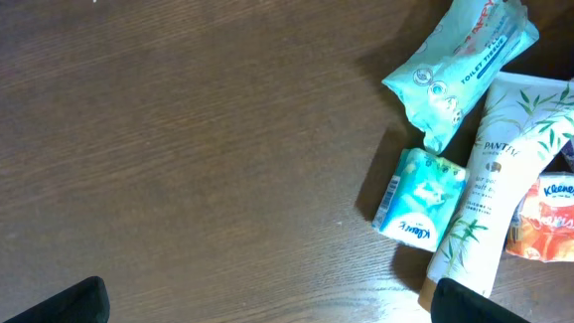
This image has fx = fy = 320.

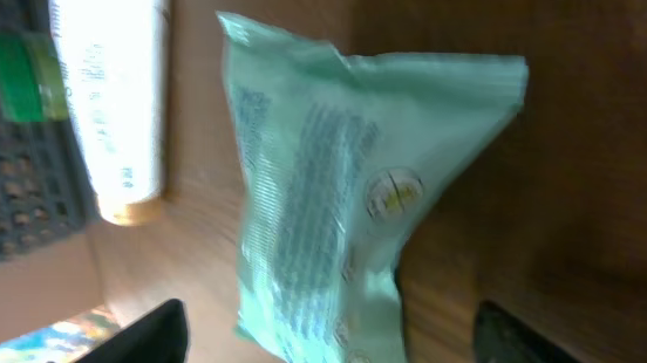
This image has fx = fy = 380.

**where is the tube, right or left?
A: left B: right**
A: left

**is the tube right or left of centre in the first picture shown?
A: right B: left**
A: right

